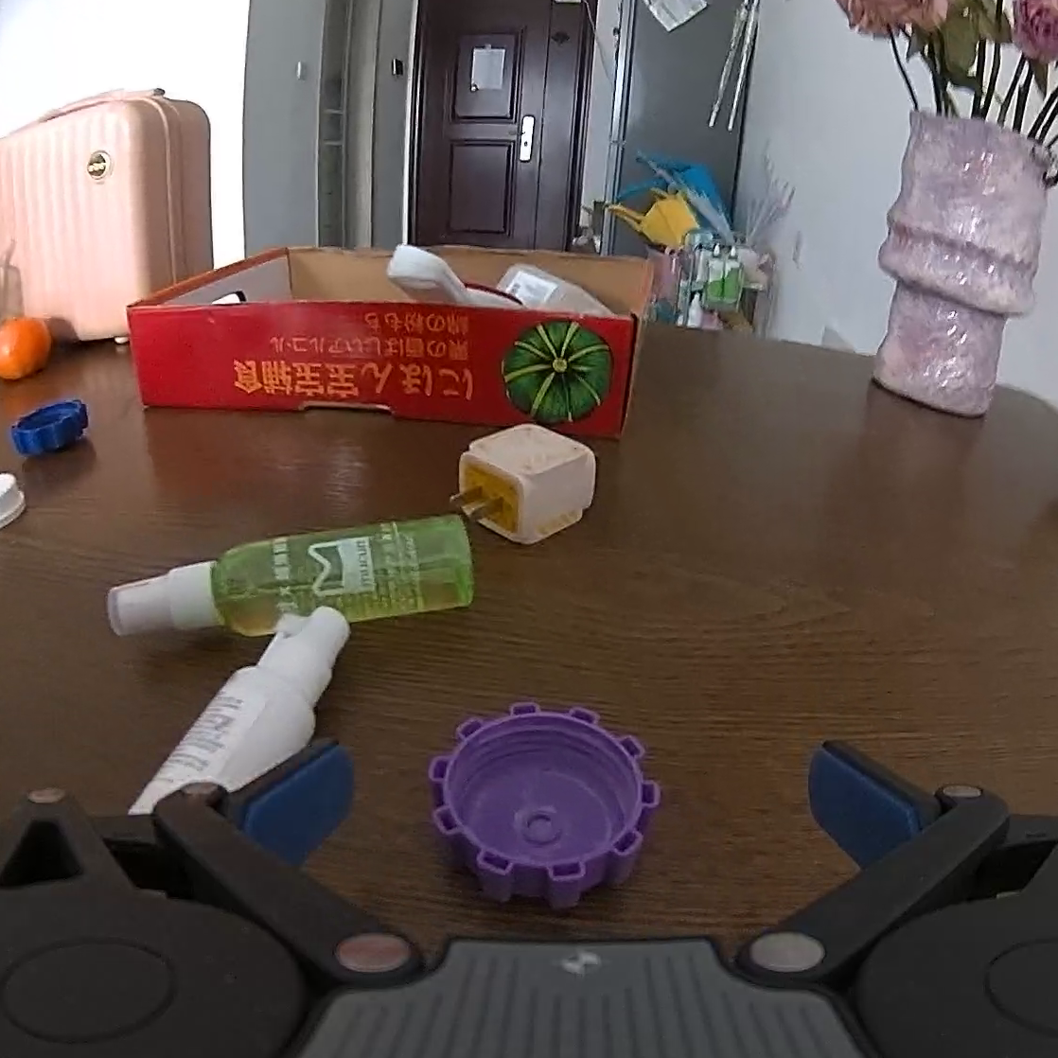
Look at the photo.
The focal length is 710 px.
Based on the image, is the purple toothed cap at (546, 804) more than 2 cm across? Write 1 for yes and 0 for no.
1

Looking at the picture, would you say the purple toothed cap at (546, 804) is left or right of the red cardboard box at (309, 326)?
Right

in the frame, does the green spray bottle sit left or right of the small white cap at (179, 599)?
Right

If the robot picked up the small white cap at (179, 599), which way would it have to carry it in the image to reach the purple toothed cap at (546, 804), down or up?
Down

